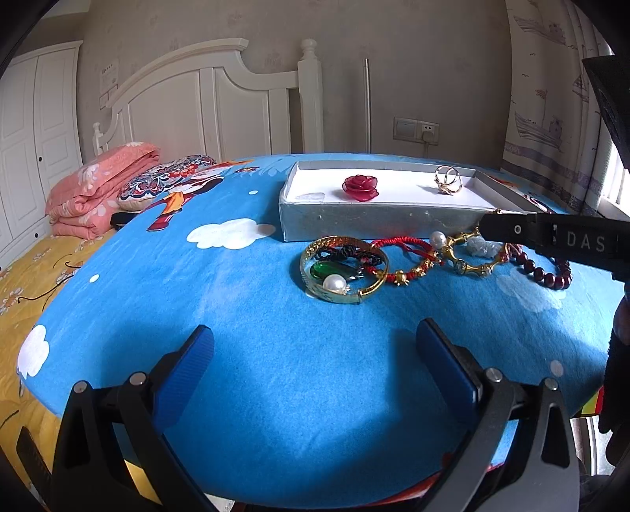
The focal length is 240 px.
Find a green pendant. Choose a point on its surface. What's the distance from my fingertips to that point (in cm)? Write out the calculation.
Where the fingertips would meet: at (313, 322), depth ≈ 13.1 cm
Green pendant: at (320, 269), depth ≈ 15.6 cm
Forward = object depth − fingertip depth = 15.6 − 13.1 = 2.5 cm
Right of the fingertips ≈ 0.4 cm
Down from the fingertips ≈ -2.9 cm
Total distance = √(forward² + right² + down²) = √(2.5² + 0.4² + (-2.9)²) = 3.8 cm
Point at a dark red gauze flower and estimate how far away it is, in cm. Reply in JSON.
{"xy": [359, 187], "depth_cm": 25.8}
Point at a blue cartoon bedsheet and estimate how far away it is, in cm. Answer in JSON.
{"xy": [315, 404], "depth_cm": 8.8}
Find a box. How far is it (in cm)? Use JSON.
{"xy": [408, 206], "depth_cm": 17.6}
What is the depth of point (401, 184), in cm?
31.3
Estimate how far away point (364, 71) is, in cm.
62.0
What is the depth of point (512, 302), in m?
0.12
